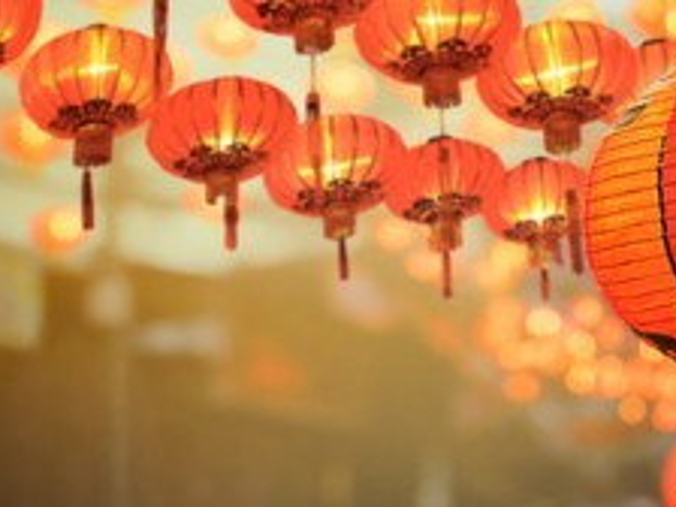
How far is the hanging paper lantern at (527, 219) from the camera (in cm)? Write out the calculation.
Endpoints: (543, 155), (543, 301)
Real span ≈ 38.4 cm
Apparent span = 301 − 155 = 146 px
Focal length ≈ 1600 px
Depth = focal length × real span / apparent span = 1600 × 38.4 / 146 = 420.8 cm
